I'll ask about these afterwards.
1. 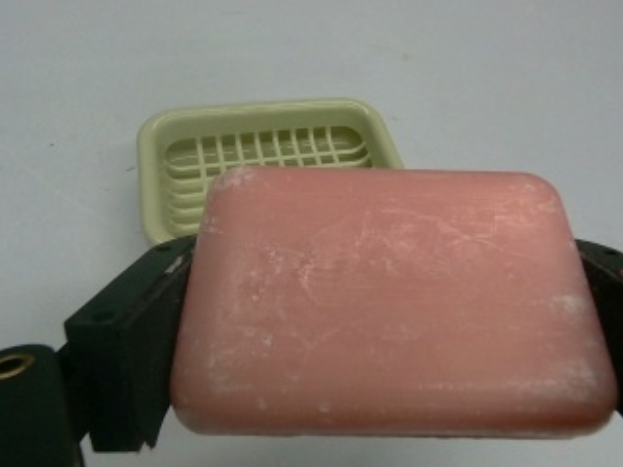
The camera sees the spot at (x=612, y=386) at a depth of 7 cm.
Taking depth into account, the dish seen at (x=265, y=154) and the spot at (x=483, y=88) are 18 cm apart.
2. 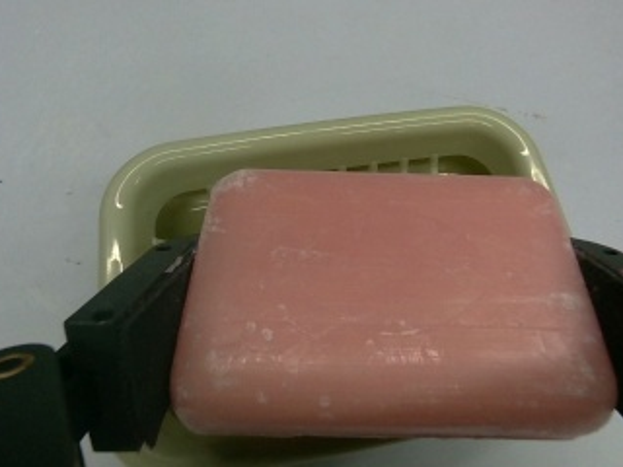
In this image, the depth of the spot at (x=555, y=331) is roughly 7 cm.
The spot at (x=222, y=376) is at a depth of 7 cm.
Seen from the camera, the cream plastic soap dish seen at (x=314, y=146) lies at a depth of 12 cm.
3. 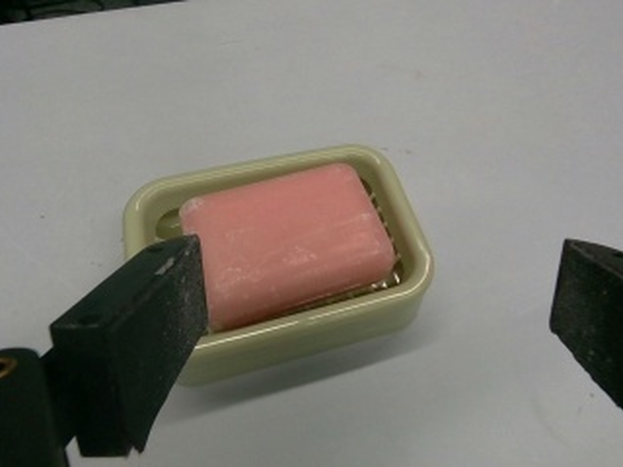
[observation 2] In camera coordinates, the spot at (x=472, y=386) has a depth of 6 cm.
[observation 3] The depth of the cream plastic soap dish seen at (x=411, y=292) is 17 cm.
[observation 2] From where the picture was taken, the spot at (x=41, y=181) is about 15 cm away.
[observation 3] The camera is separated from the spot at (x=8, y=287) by 20 cm.
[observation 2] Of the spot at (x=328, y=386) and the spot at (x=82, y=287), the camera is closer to the spot at (x=328, y=386).
